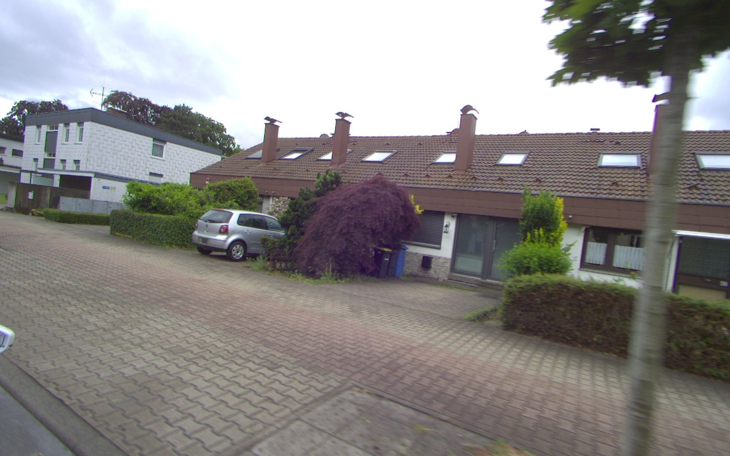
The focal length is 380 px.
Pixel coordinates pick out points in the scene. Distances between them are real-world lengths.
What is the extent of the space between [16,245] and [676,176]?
12.7 m

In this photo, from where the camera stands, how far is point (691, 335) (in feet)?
17.1

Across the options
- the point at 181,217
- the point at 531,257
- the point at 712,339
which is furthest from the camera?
the point at 181,217

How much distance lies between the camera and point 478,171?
553 inches

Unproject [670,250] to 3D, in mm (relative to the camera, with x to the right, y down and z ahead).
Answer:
(1342, 54, 1655)

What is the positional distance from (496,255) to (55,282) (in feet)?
36.7

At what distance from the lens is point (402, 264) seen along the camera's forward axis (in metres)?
12.5

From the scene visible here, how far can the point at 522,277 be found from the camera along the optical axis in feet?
21.7

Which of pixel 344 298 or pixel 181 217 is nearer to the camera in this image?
pixel 344 298

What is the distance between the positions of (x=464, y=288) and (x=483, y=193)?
3.00m

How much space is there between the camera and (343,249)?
30.8 feet

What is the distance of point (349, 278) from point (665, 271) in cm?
908

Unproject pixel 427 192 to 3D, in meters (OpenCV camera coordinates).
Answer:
(2.14, -1.56, 13.18)

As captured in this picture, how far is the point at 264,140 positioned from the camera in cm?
1973

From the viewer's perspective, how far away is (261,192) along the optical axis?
17.4m

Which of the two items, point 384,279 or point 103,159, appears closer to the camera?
point 384,279

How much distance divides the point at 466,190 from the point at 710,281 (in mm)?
6692

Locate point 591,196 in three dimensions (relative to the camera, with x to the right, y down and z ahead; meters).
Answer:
(6.44, -1.15, 10.76)

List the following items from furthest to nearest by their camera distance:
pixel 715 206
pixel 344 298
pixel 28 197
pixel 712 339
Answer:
pixel 28 197 → pixel 715 206 → pixel 344 298 → pixel 712 339

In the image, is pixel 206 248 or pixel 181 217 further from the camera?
pixel 181 217

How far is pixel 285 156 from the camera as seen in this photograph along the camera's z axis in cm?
2035

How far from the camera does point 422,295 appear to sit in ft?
30.4

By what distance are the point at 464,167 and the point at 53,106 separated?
305 feet
